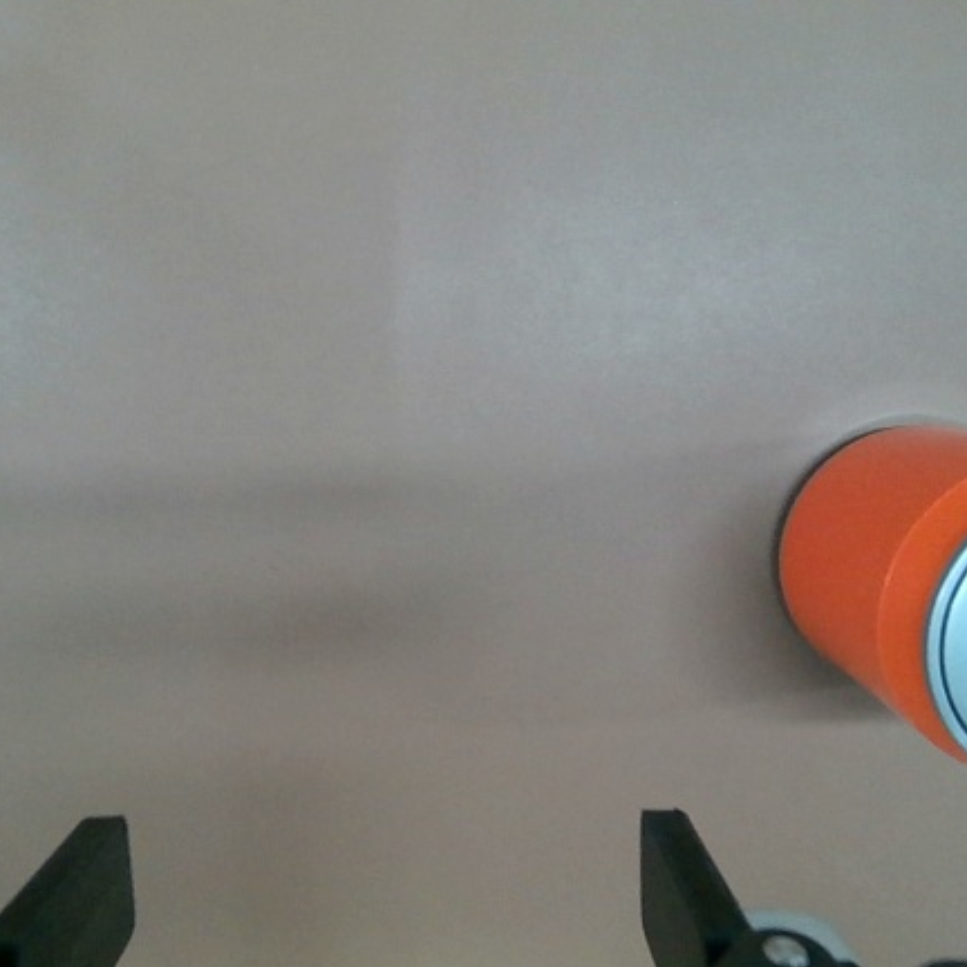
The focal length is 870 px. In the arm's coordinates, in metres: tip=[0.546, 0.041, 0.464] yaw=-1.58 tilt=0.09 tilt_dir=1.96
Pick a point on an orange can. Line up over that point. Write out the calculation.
Orange can: at (963, 567)
Spot straight below the gripper: (476, 494)
Offset right in the image: about 0.241 m
Offset up in the image: about -0.009 m
Image right, in the arm's axes = (cos(yaw), sin(yaw)) = (cos(-1.58), sin(-1.58)) = (-0.009, -1.000)
Image up, in the arm's axes = (-sin(yaw), cos(yaw)) = (1.000, -0.009)
Move = offset right * image right + offset up * image up = 0.241 * (-0.009, -1.000) + (-0.009) * (1.000, -0.009) = (-0.011, -0.241) m
Target = tip + move = (0.546, 0.041) + (-0.011, -0.241) = (0.535, -0.200) m
Length of the move = sqrt((-0.011)^2 + (-0.241)^2) = 0.241 m
Lined up already (within 0.02 m)? 0.241 >= 0.02, so no
